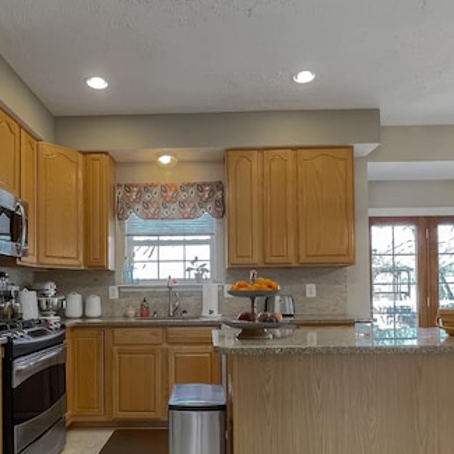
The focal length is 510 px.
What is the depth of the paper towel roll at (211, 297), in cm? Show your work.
Endpoints: (210, 281), (210, 317)
Physical size ≈ 32.1 cm
Apparent size = 317 - 281 = 36 px
Distance from the camera = focal length × physical size / apparent size = 510 × 32.1 / 36 = 454.8 cm
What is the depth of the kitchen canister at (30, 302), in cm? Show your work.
Endpoints: (26, 288), (28, 320)
Physical size ≈ 24.7 cm
Apparent size = √((28 - 26)² + (320 - 288)²) = 32 px
Distance from the camera = focal length × physical size / apparent size = 510 × 24.7 / 32 = 393.7 cm
